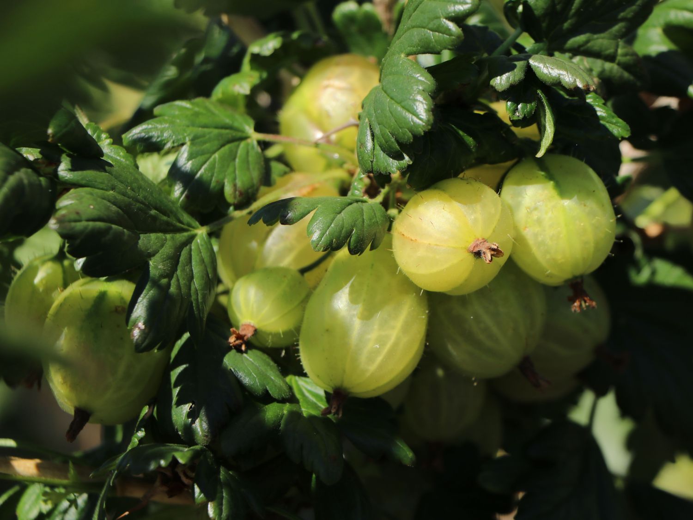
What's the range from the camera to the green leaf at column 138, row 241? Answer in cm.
Roughly 13.0 cm from the viewpoint.
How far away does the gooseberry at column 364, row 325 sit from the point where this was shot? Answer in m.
It's 0.134 m away.
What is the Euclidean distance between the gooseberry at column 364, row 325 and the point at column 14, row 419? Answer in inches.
3.0 in
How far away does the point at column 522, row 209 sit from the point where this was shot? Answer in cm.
I'd say 13.5 cm.
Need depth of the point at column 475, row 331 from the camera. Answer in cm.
I'd estimate 14.0 cm.
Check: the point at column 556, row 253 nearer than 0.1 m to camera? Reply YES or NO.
NO.
